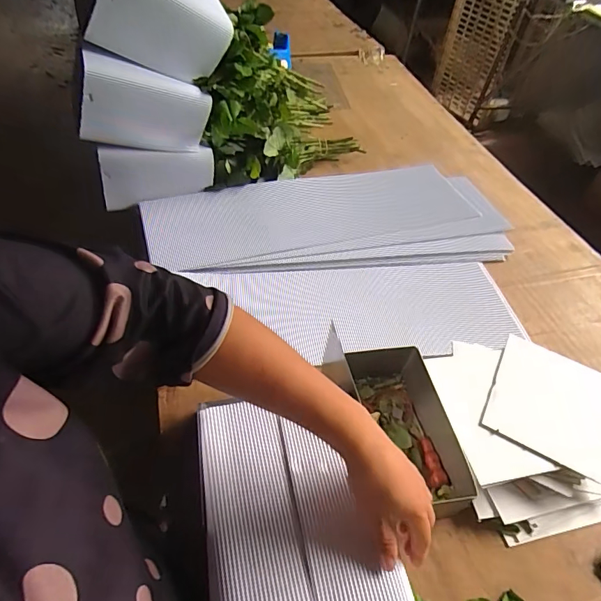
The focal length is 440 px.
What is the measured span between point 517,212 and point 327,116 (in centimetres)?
57.3

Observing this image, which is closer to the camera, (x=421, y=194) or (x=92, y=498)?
(x=92, y=498)

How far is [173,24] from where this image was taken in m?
0.753

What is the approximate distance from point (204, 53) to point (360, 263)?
1.579ft

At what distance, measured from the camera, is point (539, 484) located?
0.537m

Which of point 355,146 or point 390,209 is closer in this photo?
point 390,209

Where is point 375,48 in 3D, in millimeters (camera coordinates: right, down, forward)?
(283, -951, 1653)

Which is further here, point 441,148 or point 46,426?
point 441,148

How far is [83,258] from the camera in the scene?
287mm

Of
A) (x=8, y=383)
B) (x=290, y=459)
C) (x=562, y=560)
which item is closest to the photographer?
(x=8, y=383)

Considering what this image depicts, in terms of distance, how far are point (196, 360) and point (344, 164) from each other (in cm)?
93.2

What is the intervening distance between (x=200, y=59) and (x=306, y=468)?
0.746 m

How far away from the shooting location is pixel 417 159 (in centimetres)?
118.6

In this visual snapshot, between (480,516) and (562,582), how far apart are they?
0.355ft

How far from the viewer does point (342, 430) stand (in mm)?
342

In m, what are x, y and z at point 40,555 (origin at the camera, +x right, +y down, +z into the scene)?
(-0.137, 0.134, 0.230)

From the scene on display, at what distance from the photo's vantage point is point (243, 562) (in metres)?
0.363

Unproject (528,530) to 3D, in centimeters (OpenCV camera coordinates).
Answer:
(27.6, 27.8, 53.1)

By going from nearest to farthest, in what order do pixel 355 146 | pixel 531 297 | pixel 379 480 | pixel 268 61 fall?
pixel 379 480 < pixel 531 297 < pixel 268 61 < pixel 355 146

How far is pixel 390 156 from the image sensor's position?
1.161m

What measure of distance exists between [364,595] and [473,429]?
0.286 metres

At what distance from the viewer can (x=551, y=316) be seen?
0.798 m

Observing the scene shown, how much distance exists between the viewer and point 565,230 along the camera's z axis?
100.6cm
